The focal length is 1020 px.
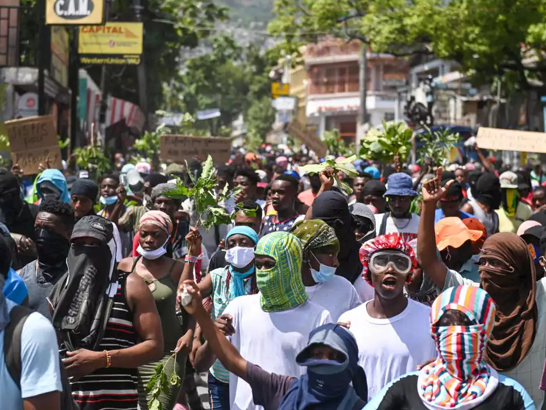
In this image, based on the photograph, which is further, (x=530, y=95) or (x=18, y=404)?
(x=530, y=95)

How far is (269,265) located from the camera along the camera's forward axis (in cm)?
449

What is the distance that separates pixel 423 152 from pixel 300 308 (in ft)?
32.8

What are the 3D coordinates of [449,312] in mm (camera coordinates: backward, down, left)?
(-3498, 368, -606)

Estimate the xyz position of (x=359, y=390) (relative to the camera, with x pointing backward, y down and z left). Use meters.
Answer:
(-3.91, 0.71, -0.33)

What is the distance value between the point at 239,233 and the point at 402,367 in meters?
2.26

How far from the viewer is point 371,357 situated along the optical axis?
14.4 ft

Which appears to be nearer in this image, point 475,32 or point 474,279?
point 474,279

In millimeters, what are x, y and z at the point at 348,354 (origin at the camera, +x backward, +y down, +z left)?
(-3699, 543, -274)

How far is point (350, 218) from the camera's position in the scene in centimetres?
679

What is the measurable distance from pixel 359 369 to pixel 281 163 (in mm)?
16624

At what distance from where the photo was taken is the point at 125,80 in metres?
48.2

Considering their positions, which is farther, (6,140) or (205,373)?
(6,140)

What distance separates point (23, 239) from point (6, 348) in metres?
3.85

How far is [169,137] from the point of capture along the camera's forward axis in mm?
15458

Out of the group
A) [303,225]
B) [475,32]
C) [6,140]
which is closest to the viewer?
[303,225]

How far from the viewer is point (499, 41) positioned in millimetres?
25233

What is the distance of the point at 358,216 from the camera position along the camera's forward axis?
25.4ft

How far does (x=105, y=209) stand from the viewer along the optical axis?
10.4 metres

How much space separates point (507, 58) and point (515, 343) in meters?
23.7

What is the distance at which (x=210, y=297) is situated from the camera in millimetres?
6439

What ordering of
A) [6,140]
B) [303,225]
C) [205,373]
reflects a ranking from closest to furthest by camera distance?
1. [303,225]
2. [205,373]
3. [6,140]

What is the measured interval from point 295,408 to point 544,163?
26511 millimetres
